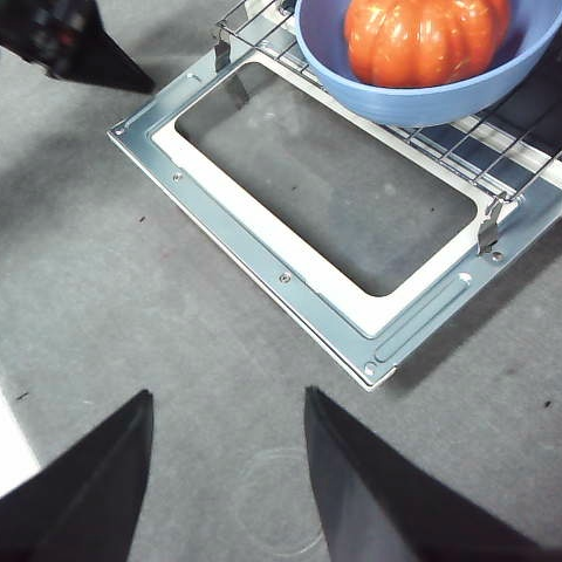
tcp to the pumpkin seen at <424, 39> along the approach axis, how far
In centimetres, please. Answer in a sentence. In the pointing direction, the distance still to close between the jaws and the pumpkin seen at <424, 39> is 18.7 cm.
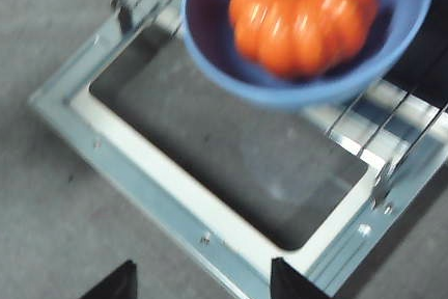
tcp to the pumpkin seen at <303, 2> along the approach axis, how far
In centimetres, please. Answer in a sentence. In the pointing direction, the distance still to close between the jaws and the pumpkin seen at <303, 2> is 16.1 cm.
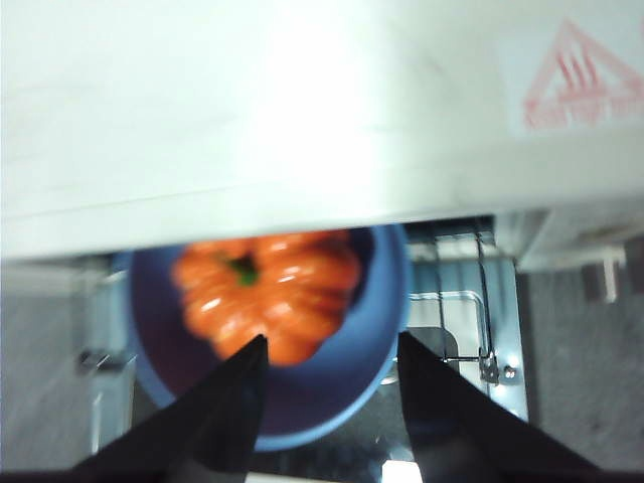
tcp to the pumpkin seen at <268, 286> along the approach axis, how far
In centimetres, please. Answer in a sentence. In the pointing direction, the distance still to close between the jaws and the pumpkin seen at <268, 286> is 5.8 cm.
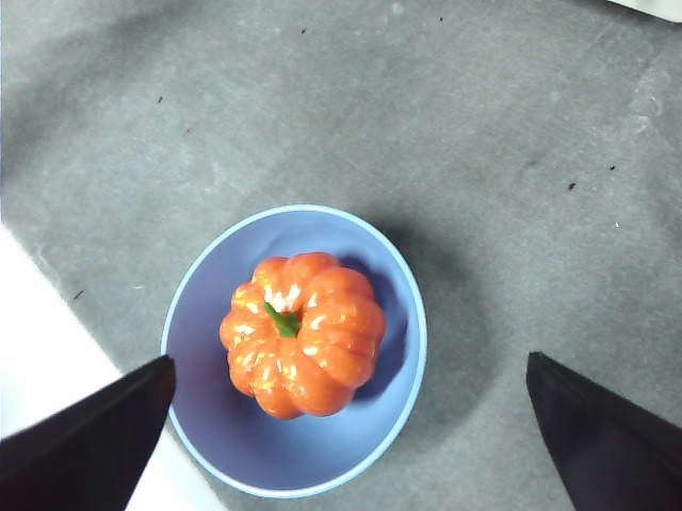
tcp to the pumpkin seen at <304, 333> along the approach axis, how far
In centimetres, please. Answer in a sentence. In the pointing direction, the distance still to close between the jaws and the pumpkin seen at <304, 333> is 8.7 cm.
